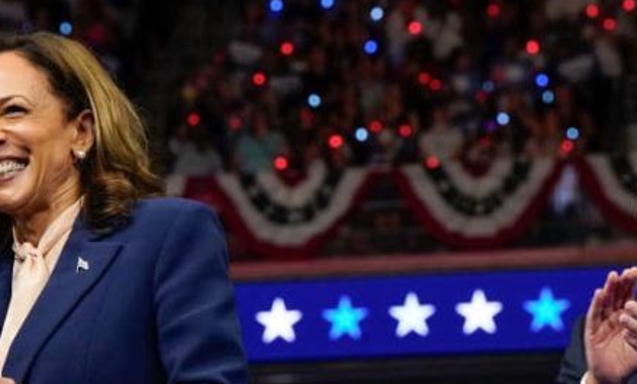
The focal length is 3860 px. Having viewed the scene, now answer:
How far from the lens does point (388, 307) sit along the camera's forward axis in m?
21.2

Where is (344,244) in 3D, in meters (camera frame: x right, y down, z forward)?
(0.14, 0.28, 21.03)

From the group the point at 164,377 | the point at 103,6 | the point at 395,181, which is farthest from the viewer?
the point at 103,6

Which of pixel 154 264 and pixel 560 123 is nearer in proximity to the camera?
pixel 154 264

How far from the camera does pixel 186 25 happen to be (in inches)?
1033

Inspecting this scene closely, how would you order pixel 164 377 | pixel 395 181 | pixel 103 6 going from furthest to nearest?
pixel 103 6 > pixel 395 181 > pixel 164 377

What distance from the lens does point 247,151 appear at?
70.3 ft

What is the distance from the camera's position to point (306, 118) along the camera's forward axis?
21.9 m

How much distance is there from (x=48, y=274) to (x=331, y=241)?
15.7 metres

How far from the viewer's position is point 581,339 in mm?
6250

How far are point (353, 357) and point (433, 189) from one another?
4.79 ft

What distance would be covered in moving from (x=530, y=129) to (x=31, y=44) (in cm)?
1577

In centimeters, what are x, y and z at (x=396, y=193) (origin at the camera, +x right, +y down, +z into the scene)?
(42, 1, 2053)

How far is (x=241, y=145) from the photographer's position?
2152 centimetres

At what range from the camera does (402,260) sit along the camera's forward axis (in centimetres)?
2100

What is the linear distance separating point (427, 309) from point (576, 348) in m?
15.0

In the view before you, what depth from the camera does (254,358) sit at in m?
21.4

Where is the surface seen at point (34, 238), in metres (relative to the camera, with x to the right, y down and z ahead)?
(-0.39, 0.06, 5.36)

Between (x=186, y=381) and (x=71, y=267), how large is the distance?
30 centimetres

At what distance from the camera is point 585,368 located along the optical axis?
241 inches

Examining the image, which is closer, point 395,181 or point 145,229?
point 145,229

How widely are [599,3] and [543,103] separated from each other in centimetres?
153

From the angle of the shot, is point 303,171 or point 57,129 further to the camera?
point 303,171
